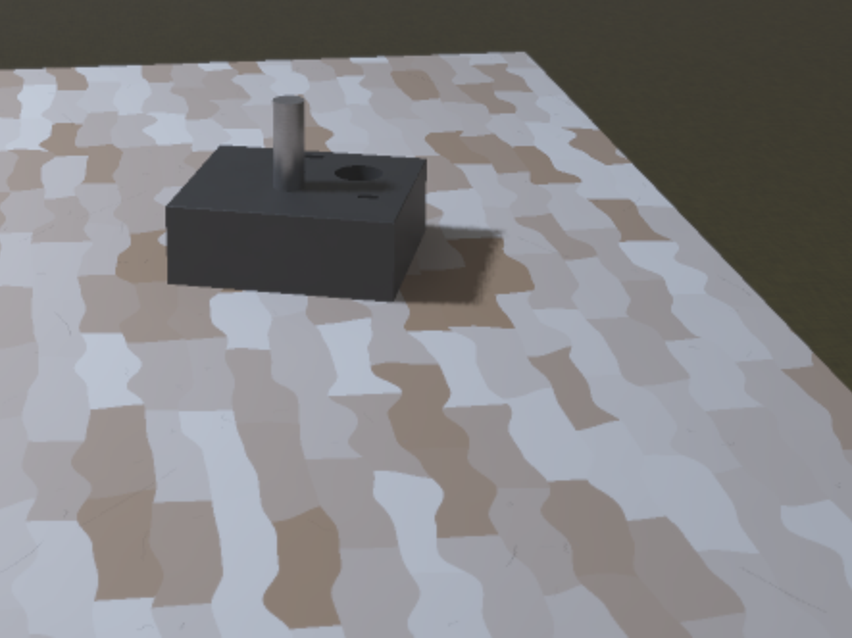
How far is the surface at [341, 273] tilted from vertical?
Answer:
Approx. 0°
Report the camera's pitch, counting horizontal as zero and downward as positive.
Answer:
Approx. 24°
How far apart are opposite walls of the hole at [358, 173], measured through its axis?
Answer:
Approx. 2.9 cm
